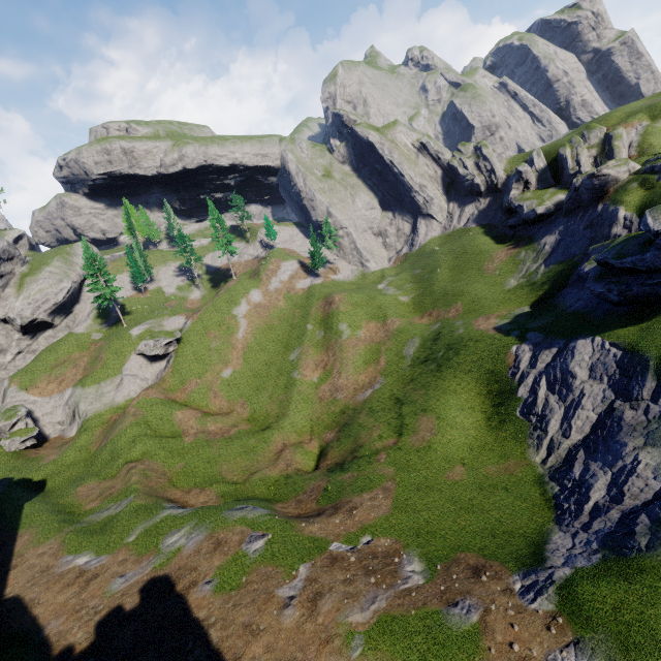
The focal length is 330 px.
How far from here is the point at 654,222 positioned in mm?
25328

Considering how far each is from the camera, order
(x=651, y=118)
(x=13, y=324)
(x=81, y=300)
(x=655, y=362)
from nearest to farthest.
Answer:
1. (x=655, y=362)
2. (x=651, y=118)
3. (x=13, y=324)
4. (x=81, y=300)

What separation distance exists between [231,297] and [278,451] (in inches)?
1361

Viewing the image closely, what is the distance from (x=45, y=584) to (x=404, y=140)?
286 feet

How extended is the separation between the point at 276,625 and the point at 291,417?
2826 cm

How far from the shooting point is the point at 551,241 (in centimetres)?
4831

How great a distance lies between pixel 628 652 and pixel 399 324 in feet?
137

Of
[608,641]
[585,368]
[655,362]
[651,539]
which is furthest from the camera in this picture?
[585,368]

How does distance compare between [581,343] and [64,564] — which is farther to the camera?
[581,343]

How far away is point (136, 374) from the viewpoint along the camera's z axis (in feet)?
176

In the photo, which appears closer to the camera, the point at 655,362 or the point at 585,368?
the point at 655,362

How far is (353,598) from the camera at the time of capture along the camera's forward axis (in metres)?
17.7

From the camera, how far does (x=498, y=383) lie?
113ft

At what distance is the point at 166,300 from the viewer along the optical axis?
71.0 metres

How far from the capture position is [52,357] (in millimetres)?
57750

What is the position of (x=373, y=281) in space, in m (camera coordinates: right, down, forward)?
(9.01, -10.32, 69.50)

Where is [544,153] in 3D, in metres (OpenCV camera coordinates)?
(39.92, -32.99, 61.56)

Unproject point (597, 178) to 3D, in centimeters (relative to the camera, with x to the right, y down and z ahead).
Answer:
(3484, -1988, 4312)

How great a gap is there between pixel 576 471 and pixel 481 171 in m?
61.4

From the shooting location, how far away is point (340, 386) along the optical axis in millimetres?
46938

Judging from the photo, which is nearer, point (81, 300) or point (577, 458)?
point (577, 458)

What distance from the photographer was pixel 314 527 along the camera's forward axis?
24469 millimetres

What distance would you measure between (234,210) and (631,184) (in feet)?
231
